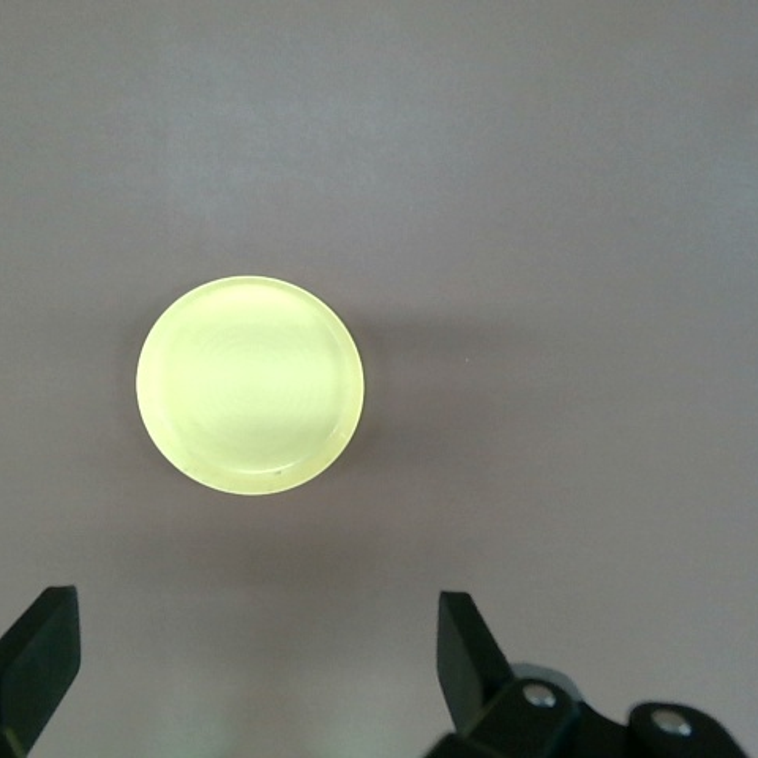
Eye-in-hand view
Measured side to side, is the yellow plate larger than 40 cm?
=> no
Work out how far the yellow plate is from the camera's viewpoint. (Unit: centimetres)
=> 51.4 cm
